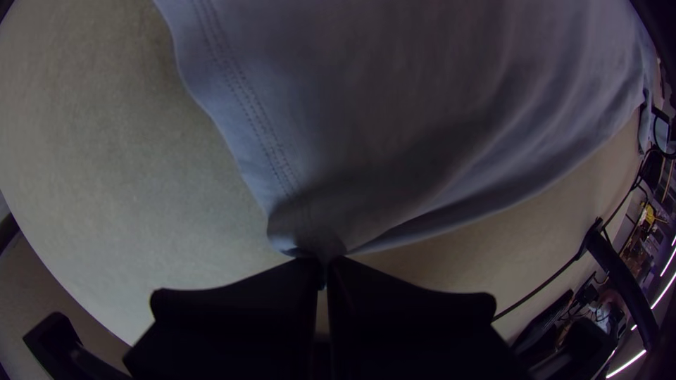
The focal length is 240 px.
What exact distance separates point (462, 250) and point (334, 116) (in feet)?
0.356

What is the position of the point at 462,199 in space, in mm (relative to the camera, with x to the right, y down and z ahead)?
(68, 3, 104)

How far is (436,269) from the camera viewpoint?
0.428 feet

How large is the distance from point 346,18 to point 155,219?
0.398 feet

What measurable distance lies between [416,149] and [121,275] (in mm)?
201

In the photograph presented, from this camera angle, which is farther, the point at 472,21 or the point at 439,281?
the point at 439,281

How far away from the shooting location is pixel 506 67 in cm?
7.0

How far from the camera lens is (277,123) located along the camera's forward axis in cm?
8.1

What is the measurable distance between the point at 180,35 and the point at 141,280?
0.151 m

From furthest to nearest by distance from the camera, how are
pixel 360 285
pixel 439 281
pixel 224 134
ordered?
1. pixel 439 281
2. pixel 224 134
3. pixel 360 285

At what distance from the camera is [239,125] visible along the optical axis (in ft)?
0.263

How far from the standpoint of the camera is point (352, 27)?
0.066m

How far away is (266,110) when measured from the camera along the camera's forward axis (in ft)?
0.256

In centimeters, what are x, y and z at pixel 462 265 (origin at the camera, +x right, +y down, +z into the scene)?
(8.8, 4.6, 13.1)

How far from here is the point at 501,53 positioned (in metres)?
0.068

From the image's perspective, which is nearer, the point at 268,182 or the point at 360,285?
the point at 360,285

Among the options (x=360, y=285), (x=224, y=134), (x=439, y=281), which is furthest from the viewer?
(x=439, y=281)

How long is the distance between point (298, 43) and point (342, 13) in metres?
0.018

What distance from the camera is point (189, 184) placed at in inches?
3.71

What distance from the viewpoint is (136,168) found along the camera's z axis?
88 mm

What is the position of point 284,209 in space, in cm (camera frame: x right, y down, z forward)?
(-1.6, 0.7, 9.8)

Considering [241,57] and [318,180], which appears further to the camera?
[318,180]

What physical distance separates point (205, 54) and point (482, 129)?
110mm
